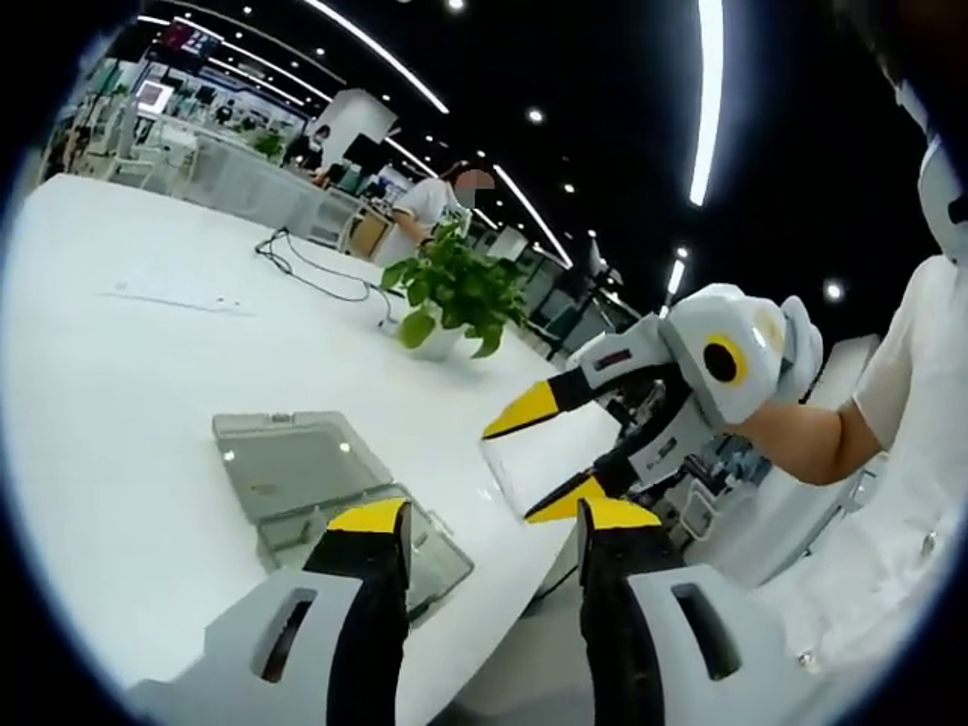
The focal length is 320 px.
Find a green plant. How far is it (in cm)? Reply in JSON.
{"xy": [472, 288], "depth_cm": 66.4}
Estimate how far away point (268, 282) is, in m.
0.535
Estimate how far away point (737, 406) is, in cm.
13.5
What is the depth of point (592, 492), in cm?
16.2
